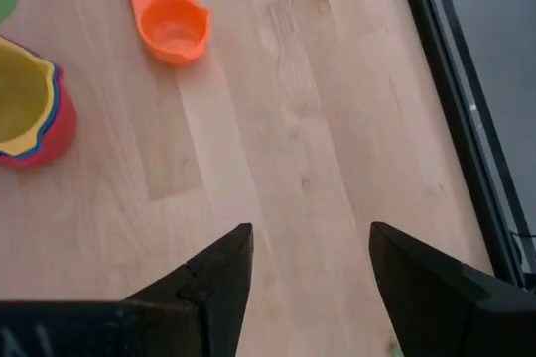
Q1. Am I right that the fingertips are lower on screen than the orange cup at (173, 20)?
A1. Yes.

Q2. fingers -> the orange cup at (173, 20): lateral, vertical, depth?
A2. Approximately 111 mm to the left, 91 mm up and 240 mm forward.

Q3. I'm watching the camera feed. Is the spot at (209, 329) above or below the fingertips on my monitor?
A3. The spot at (209, 329) appears below the fingertips in the photo.

